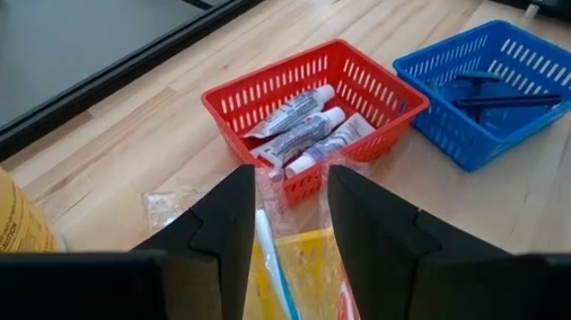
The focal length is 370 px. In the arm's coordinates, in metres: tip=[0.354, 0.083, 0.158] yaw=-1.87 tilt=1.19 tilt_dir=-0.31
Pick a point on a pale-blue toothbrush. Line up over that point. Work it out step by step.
Pale-blue toothbrush: pixel (266, 250)
Going straight down, the gripper lands: below the picture
Error right in the picture ≈ -0.005 m
Error up in the picture ≈ 0.027 m
Picture right, in the arm's axes = (cos(yaw), sin(yaw)) = (cos(-1.87), sin(-1.87)) = (-0.295, -0.956)
Picture up, in the arm's axes = (-sin(yaw), cos(yaw)) = (0.956, -0.295)
Move = error right × picture right + error up × picture up = -0.005 × (-0.295, -0.956) + 0.027 × (0.956, -0.295) = (0.027, -0.003) m
Goal = tip + move = (0.354, 0.083) + (0.027, -0.003) = (0.381, 0.080) m
Distance to move = √(0.027² + (-0.003)²) = 0.027 m
Already lined up (within 0.02 m)? 0.027 ≥ 0.02, so no
